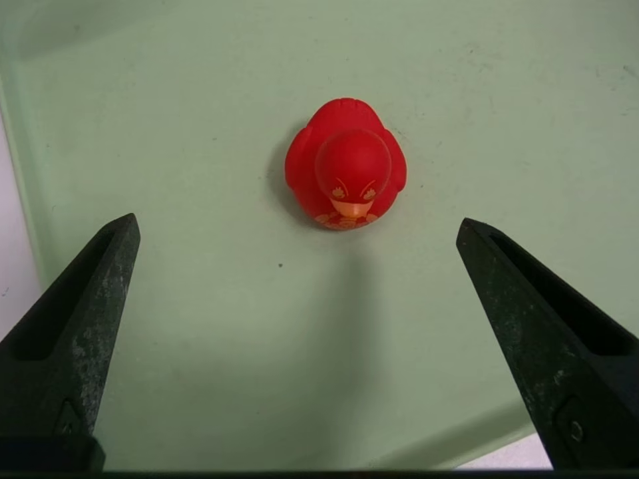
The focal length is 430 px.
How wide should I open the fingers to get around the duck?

0.045 m

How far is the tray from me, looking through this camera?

0.193 m

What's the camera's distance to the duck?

0.140 m

